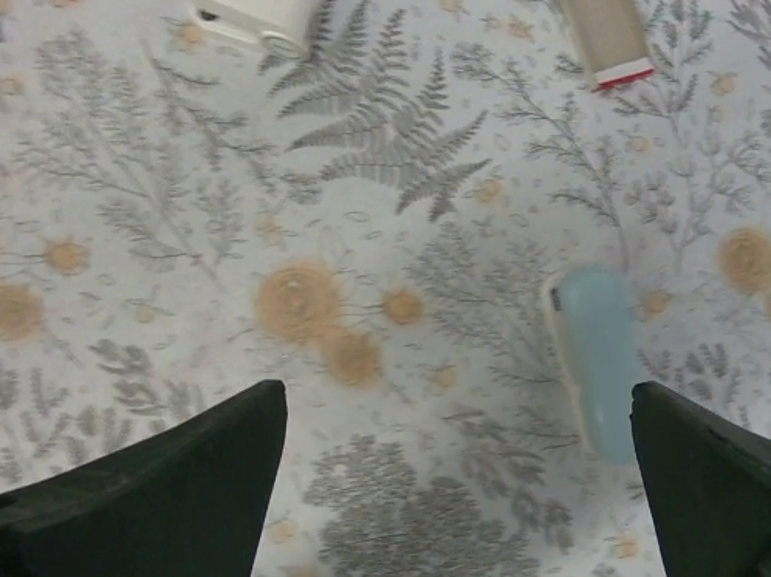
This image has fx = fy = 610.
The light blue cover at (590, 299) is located 17 centimetres from the end effector's fingertips.
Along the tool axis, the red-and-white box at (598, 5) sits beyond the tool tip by 28 centimetres.
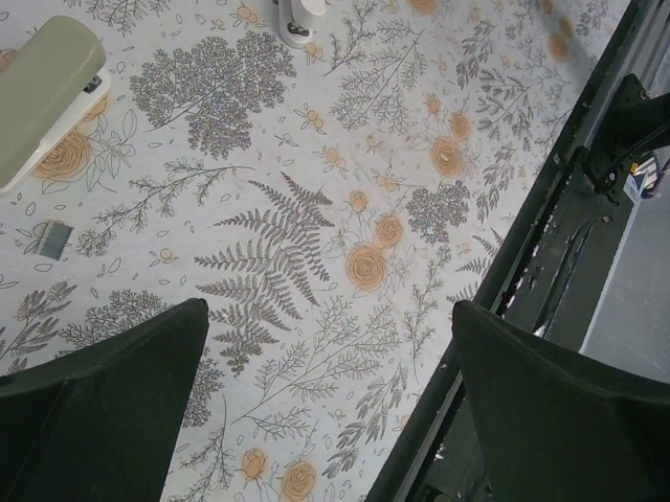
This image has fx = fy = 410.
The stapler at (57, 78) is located 20 centimetres from the end effector's fingertips.
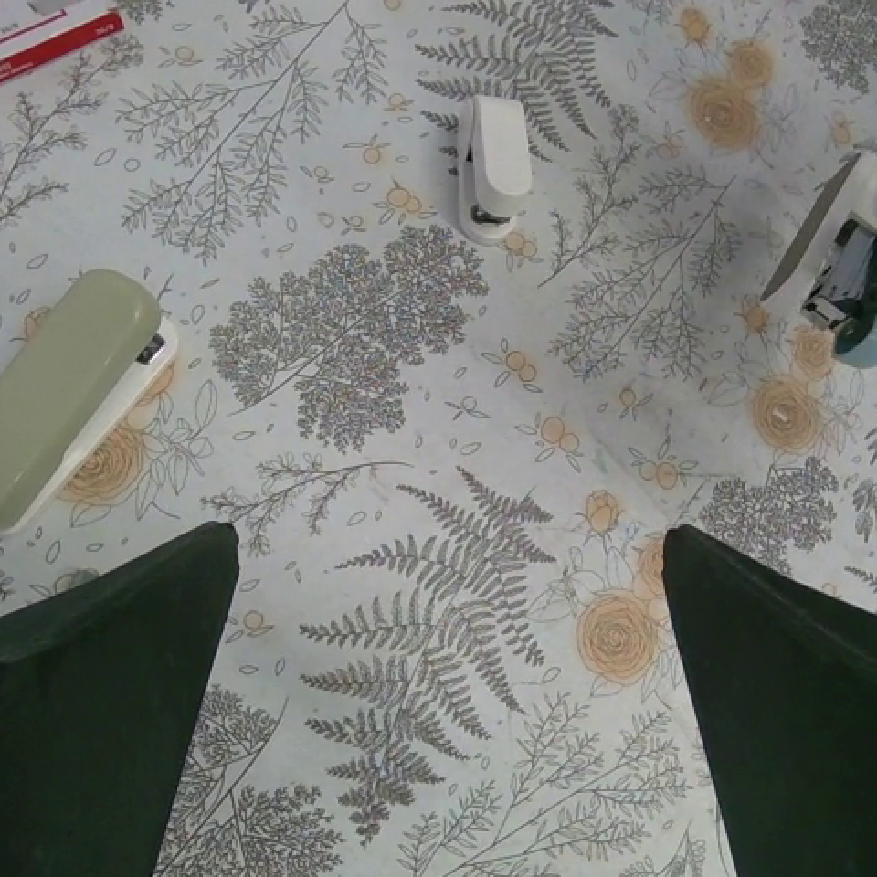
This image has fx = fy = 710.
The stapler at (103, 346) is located 17 centimetres from the end effector's fingertips.
